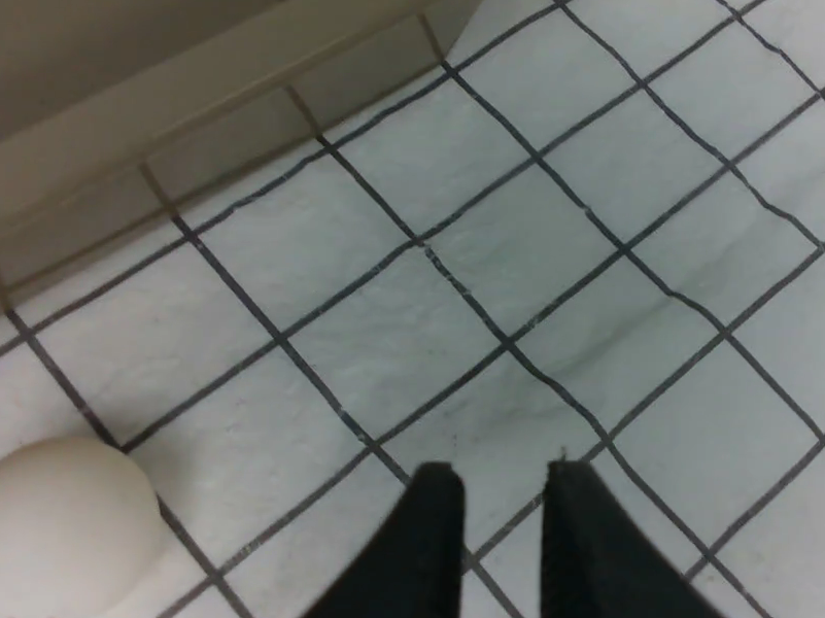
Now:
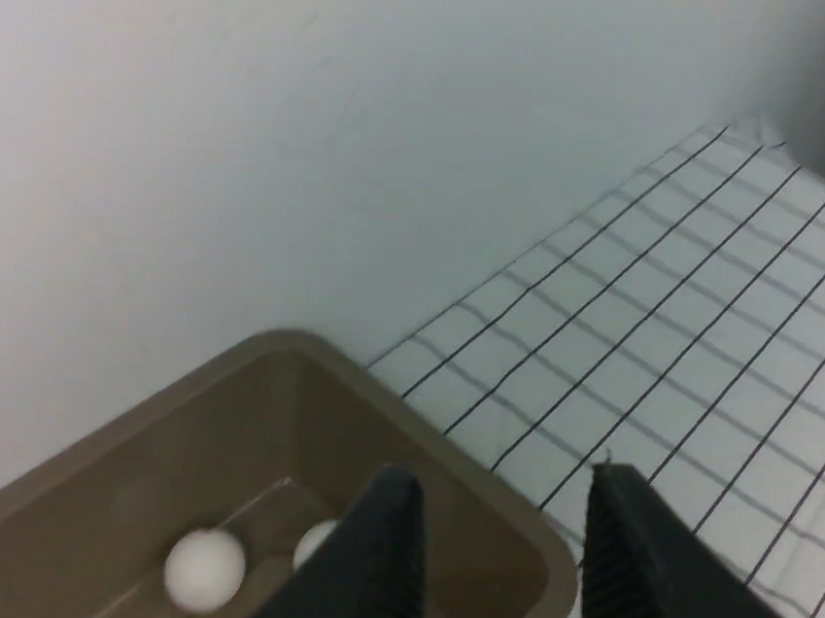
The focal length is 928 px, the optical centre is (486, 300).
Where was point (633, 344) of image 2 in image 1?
out of view
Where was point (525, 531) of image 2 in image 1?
out of view
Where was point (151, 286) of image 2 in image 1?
out of view
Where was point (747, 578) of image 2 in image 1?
out of view
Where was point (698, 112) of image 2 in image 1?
out of view
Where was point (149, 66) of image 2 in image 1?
out of view
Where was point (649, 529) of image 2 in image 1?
on the gripper
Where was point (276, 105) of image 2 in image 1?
out of view
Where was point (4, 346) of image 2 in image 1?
out of view
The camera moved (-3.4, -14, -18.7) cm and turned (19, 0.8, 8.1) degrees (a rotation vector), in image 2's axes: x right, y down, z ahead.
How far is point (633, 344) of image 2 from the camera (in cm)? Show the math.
In image 1: out of view, so can't triangulate
Depth: about 64.8 cm
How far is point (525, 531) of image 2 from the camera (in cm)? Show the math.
In image 1: out of view, so can't triangulate
Depth: about 44.8 cm
